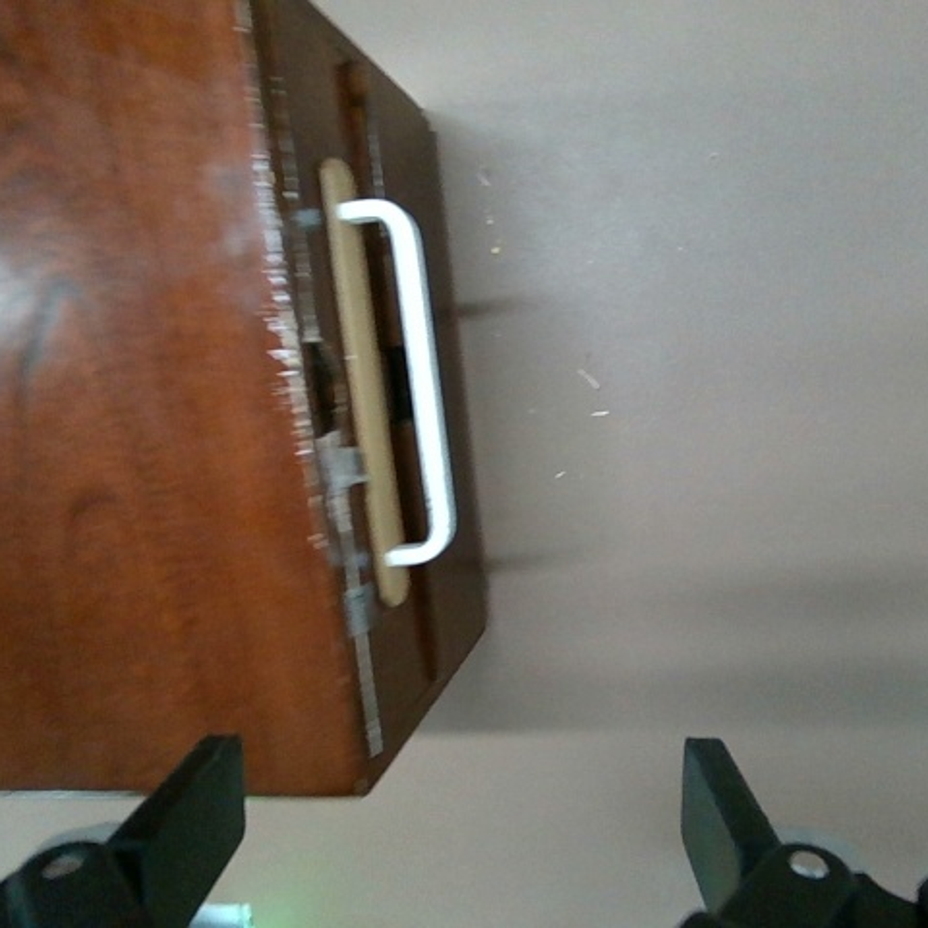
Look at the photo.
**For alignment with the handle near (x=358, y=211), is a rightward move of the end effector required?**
No

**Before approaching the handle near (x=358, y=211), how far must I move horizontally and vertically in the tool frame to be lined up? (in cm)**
Left: 5.7cm / up: 16.2cm

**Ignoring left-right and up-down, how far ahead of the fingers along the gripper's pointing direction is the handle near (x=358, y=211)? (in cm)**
17.8cm

